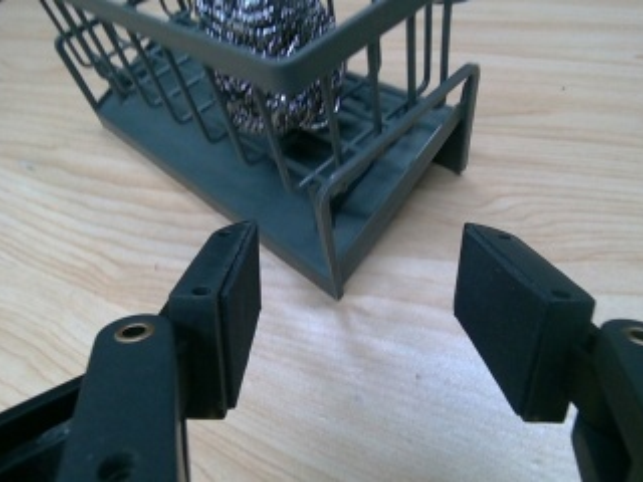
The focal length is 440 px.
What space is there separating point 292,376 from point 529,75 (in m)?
0.22

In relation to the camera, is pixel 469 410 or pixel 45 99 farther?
pixel 45 99

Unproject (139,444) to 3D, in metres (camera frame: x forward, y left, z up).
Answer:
(0.048, 0.020, -0.023)

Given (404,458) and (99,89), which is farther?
(99,89)

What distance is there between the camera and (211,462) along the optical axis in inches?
5.91

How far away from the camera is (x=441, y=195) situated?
208 mm

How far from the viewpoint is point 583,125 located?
0.731 feet

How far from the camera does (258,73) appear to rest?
0.369 ft

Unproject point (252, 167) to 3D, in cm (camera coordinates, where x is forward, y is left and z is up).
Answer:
(21.4, 3.4, 3.6)

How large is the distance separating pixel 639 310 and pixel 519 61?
0.18 m

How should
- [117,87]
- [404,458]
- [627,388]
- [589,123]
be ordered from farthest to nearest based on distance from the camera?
[117,87], [589,123], [404,458], [627,388]

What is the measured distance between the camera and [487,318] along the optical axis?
0.09 metres

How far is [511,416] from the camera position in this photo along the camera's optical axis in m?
0.14

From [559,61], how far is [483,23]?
7.0cm

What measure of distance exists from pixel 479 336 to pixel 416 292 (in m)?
0.08

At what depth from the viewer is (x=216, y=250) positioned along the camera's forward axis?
0.09m

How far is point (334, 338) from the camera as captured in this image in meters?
0.17

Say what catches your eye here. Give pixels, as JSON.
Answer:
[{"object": "dark grey wire basket", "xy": [300, 215]}, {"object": "steel wool scourer", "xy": [268, 51]}]
